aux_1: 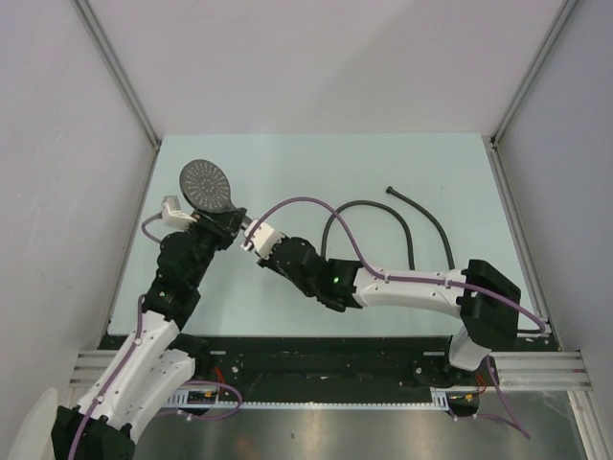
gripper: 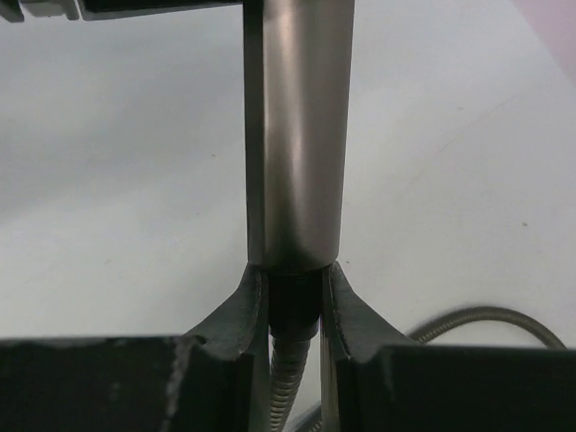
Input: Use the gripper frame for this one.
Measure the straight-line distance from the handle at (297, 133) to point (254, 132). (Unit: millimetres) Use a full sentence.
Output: As the crow flies, the handle at (297, 133) to point (254, 132) is 13mm.
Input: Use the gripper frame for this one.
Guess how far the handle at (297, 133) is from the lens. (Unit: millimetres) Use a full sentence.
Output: As far as I can tell, the handle at (297, 133) is 112mm from the camera.
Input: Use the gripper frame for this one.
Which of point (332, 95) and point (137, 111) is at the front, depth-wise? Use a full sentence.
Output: Measured from the camera, the closer of point (332, 95) and point (137, 111) is point (332, 95).
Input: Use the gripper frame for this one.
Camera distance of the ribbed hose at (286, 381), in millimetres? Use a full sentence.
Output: The z-distance from the camera to the ribbed hose at (286, 381) is 133mm.
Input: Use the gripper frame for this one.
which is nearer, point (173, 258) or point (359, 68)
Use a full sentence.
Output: Weighing point (173, 258) against point (359, 68) for camera distance, the nearer is point (173, 258).
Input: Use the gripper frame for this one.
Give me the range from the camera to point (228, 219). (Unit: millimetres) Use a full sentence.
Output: The depth of point (228, 219) is 332mm.
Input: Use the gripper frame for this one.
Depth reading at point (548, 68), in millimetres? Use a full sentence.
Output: Point (548, 68) has a depth from the camera of 506mm.
